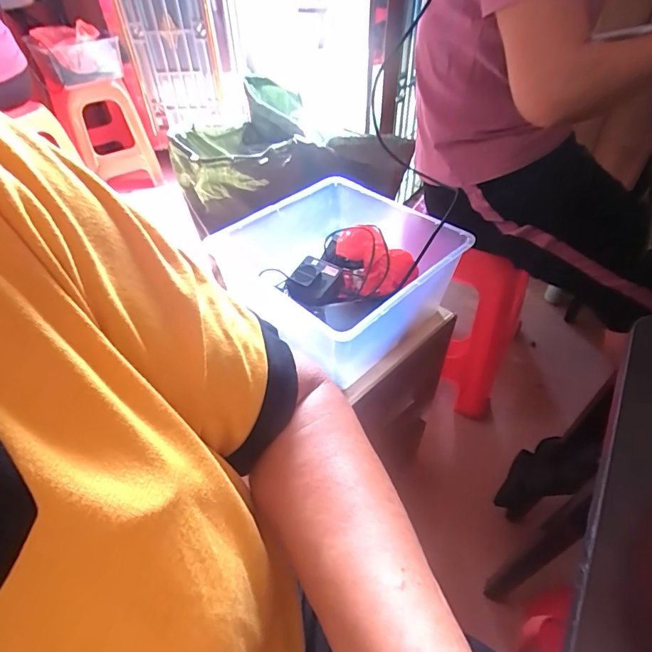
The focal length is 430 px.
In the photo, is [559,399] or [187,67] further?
[187,67]

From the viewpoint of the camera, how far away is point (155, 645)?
148mm

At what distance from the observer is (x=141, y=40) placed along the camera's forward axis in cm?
177.6

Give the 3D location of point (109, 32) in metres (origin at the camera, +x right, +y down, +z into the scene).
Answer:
(-0.867, -1.175, 1.726)

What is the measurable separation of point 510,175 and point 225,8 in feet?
4.682

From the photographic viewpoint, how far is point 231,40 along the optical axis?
1.751 m

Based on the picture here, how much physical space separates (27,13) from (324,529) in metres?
2.411

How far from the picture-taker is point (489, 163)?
2.516 ft

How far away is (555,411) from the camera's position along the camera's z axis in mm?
1158

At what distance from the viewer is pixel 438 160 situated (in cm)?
81.0

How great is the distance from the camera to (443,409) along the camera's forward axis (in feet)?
3.780

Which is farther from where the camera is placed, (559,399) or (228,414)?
(559,399)

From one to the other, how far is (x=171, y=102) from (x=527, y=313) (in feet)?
5.853

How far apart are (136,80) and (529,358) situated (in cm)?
198.9

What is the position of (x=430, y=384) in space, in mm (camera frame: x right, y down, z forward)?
(199, 111, 823)

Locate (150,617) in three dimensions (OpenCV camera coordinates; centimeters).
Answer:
(-6.0, 10.0, 14.8)

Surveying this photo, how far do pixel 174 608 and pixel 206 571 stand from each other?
0.019m

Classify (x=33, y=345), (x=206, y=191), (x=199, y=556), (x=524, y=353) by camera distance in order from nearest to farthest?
(x=33, y=345) < (x=199, y=556) < (x=206, y=191) < (x=524, y=353)

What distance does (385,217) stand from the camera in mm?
752

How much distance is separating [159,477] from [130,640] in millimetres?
51

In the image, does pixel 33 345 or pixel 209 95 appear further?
pixel 209 95

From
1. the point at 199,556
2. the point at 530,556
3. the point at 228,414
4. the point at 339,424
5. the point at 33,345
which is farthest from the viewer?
the point at 530,556

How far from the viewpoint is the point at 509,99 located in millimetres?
687
